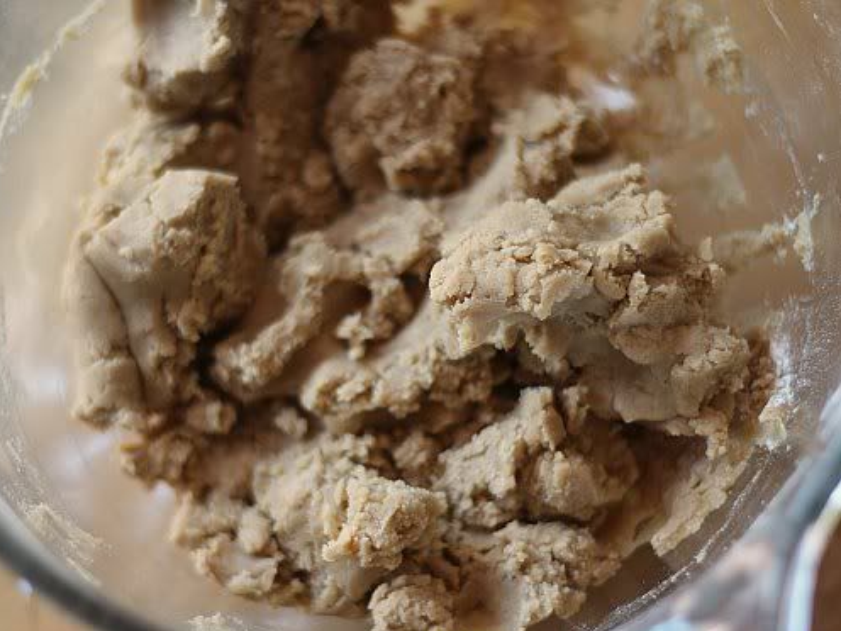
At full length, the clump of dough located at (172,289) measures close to six centimetres.
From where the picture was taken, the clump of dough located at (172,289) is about thirty-nine centimetres away.
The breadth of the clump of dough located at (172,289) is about four centimetres.
